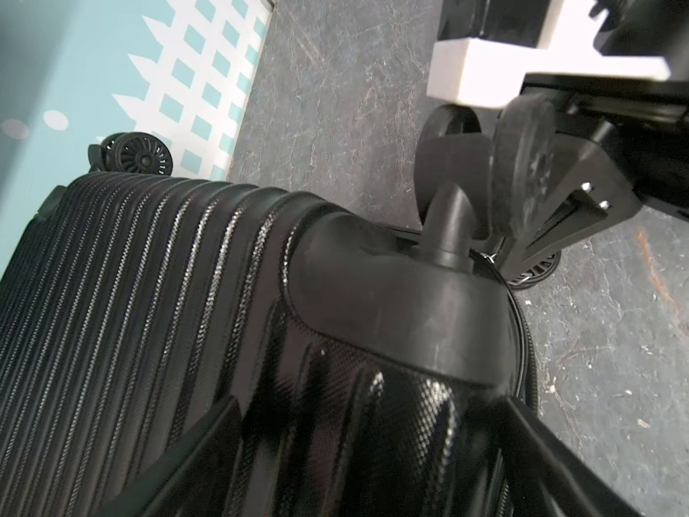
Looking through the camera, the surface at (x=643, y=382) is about 19 centimetres away.
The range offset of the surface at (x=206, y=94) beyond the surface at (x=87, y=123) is 12 centimetres.
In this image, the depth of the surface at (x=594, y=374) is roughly 21 centimetres.
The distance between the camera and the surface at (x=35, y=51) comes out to 36 centimetres.
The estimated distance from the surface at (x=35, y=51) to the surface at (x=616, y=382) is 66 centimetres.
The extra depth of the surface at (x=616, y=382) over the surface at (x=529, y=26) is 11 centimetres.
